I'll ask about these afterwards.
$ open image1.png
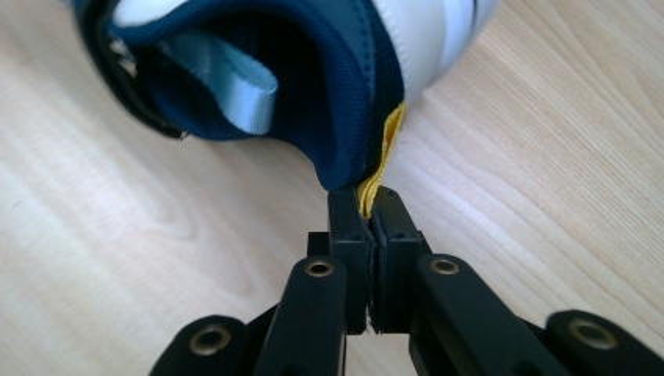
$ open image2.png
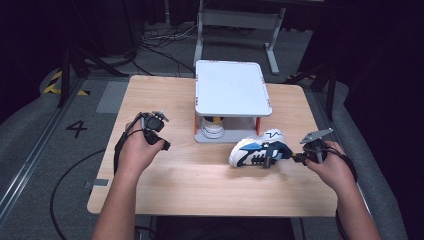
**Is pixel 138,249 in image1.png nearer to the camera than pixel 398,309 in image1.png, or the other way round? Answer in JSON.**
{"value": "pixel 398,309 in image1.png"}

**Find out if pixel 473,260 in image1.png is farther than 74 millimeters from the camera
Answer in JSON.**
{"value": true}

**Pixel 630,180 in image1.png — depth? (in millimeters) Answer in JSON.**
{"value_mm": 188}

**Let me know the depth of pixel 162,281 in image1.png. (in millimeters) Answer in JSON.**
{"value_mm": 154}

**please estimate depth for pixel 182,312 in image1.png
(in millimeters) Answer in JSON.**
{"value_mm": 152}

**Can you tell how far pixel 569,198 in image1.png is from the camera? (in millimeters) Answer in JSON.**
{"value_mm": 183}

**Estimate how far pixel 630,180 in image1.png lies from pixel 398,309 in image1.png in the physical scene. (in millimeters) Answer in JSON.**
{"value_mm": 188}

